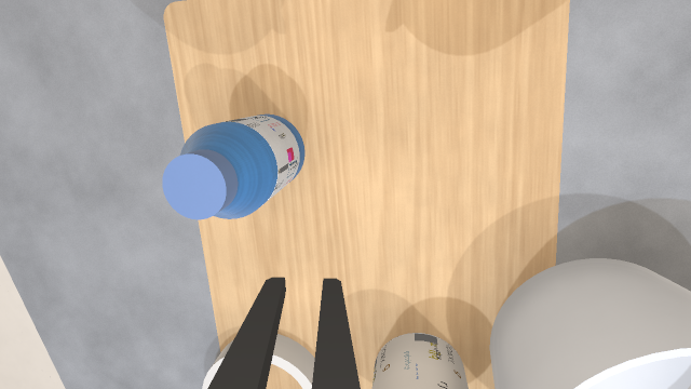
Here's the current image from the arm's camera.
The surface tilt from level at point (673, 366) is 0 degrees.
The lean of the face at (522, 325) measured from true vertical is 5 degrees.
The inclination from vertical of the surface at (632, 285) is 5 degrees.
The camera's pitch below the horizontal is 73 degrees.
